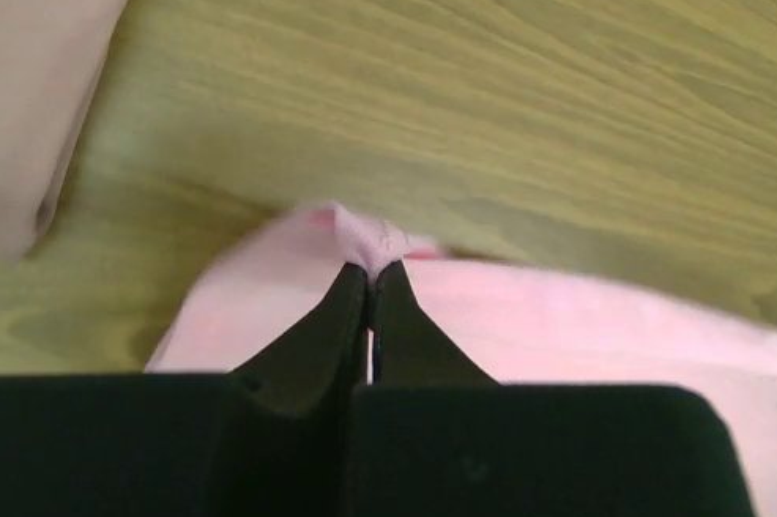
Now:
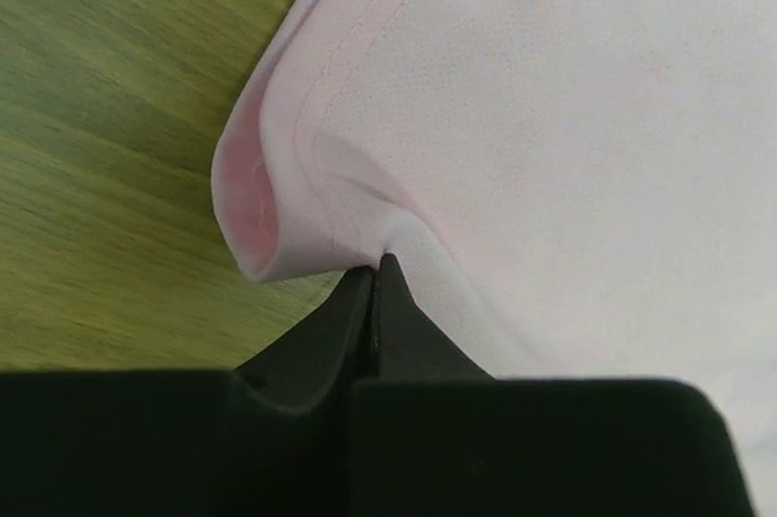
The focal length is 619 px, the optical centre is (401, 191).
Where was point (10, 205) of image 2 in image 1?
out of view
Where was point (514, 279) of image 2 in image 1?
out of view
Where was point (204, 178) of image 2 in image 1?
out of view
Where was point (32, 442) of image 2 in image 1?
on the gripper
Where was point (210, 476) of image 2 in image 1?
on the gripper
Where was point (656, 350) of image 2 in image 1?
out of view
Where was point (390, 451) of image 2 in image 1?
on the gripper
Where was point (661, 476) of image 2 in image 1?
on the gripper
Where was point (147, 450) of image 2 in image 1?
on the gripper
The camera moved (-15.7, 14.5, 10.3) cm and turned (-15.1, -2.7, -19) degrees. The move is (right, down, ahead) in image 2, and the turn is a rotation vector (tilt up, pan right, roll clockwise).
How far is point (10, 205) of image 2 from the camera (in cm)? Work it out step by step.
Same point in image 1: out of view, so can't triangulate
Depth ≈ 13.9 cm
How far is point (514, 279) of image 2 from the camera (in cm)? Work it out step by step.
Same point in image 1: out of view, so can't triangulate
Depth ≈ 18.2 cm
